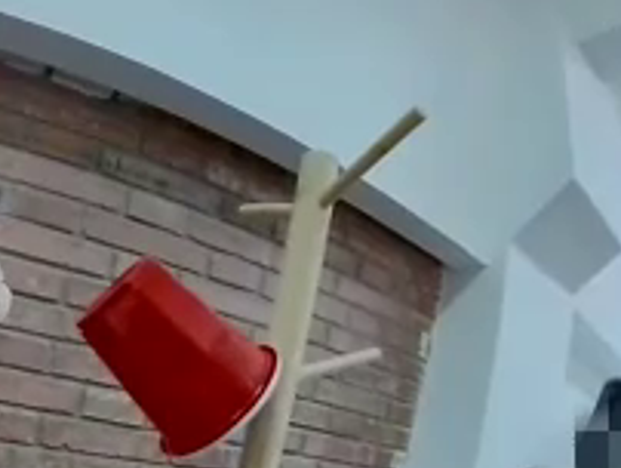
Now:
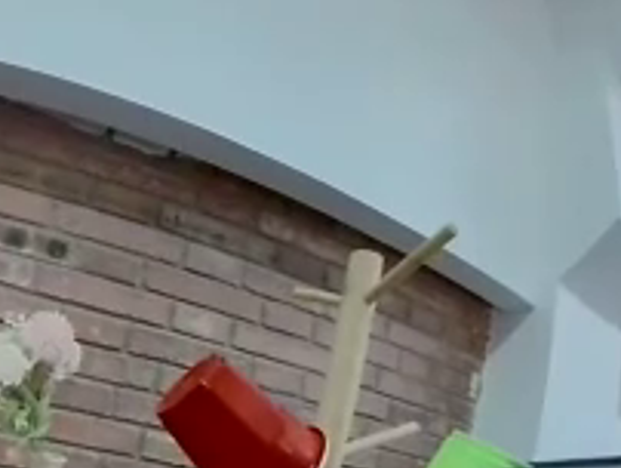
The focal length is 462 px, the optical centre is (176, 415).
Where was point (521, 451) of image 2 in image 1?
[471, 409]
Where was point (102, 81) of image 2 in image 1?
[41, 15]
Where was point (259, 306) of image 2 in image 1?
[205, 257]
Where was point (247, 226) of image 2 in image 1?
[193, 173]
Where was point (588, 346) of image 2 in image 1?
[538, 307]
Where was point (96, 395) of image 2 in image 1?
[32, 350]
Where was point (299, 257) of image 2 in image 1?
[247, 207]
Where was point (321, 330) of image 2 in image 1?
[270, 279]
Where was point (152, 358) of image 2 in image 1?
hidden
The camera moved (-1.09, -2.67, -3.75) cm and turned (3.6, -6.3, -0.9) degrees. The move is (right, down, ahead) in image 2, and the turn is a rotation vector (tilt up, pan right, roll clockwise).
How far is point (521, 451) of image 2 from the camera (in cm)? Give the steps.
Match in image 1: (471, 409)
Lens distortion: too large to triangulate
Depth by eye ≈ 93.6 cm
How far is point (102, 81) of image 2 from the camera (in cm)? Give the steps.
Match in image 1: (41, 15)
Lens distortion: too large to triangulate
Depth by eye ≈ 62.1 cm
